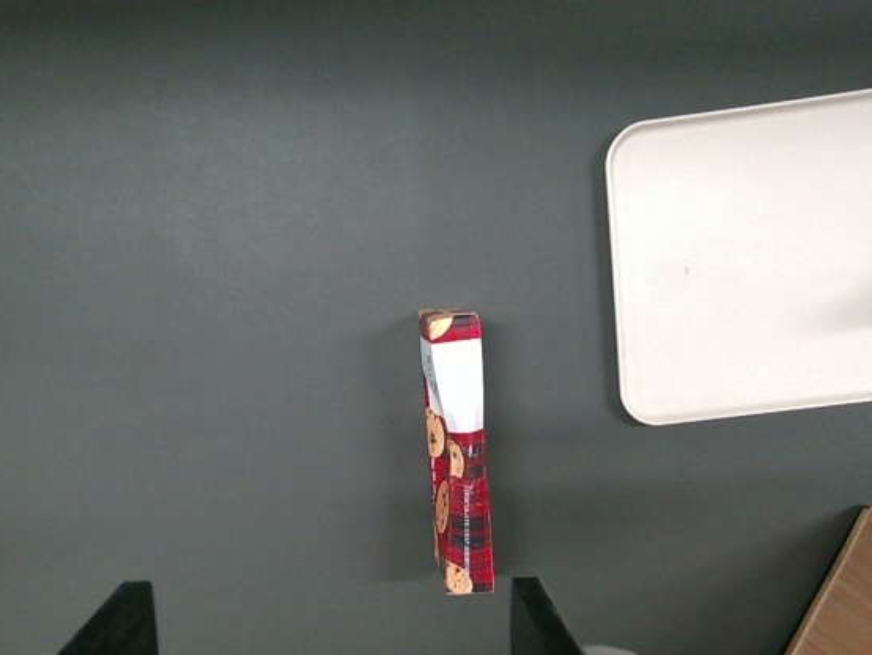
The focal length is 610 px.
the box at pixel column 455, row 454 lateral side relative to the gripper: right
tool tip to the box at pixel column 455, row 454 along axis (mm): 323
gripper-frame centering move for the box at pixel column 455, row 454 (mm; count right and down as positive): (81, 57)
